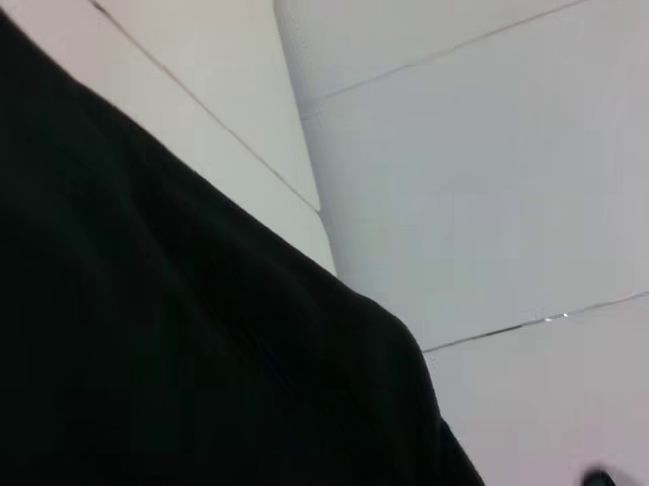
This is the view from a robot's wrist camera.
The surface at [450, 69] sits 28.7in from the camera.
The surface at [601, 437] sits 24.9in from the camera.
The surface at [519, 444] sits 25.7in from the camera.
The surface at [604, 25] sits 27.0in from the camera.
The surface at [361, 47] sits 30.0in from the camera.
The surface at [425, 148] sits 28.6in from the camera.
